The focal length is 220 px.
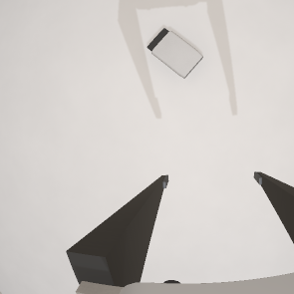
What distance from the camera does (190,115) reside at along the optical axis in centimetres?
20.1

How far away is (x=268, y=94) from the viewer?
0.596 ft

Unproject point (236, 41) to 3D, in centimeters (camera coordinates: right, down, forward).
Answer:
(8.2, -10.3, 18.0)

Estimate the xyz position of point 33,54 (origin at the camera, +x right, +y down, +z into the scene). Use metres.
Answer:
(-0.143, -0.108, 0.228)

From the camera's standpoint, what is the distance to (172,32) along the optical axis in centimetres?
18.5

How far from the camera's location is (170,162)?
212 mm

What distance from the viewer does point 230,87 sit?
18.9 cm

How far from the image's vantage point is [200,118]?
200 mm

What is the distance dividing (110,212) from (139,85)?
5.46 inches

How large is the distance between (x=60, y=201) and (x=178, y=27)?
232 millimetres

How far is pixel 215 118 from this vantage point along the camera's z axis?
0.645 feet

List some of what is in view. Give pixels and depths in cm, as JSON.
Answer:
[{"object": "plug", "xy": [175, 52], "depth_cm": 18.7}]

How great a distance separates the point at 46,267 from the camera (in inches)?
10.98
